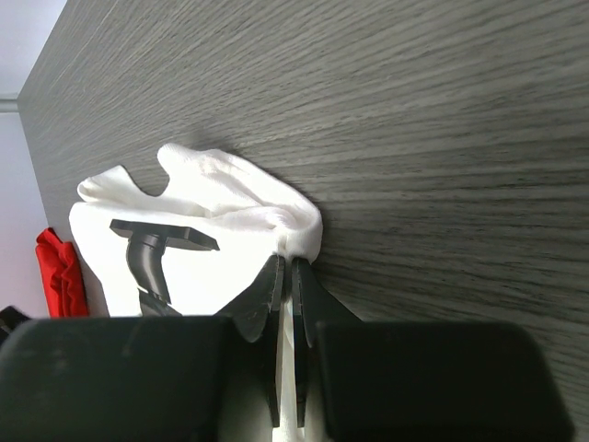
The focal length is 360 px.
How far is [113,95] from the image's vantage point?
0.27 meters

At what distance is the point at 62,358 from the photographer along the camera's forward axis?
32mm

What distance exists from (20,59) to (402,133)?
0.55 meters

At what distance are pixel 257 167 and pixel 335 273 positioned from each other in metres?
0.06

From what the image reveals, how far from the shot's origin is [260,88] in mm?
148

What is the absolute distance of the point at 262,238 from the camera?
147mm

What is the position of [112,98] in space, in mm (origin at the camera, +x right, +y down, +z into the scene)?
(-142, -94, 277)

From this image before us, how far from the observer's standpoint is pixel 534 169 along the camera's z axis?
3.31 inches

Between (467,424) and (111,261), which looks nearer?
(467,424)

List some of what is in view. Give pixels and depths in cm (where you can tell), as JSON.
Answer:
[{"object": "red t-shirt", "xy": [57, 272]}, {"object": "white t-shirt", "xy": [212, 198], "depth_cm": 17.9}]

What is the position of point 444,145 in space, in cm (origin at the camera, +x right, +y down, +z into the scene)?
(4.1, -2.1, 9.8)

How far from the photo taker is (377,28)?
105 millimetres

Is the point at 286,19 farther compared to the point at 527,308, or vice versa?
the point at 286,19

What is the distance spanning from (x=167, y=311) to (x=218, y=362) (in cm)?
21.8

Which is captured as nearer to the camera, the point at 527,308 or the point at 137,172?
the point at 527,308

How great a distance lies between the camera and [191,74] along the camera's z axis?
18.5 cm

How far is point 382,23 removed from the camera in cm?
10.4

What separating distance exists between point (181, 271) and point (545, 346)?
0.643ft
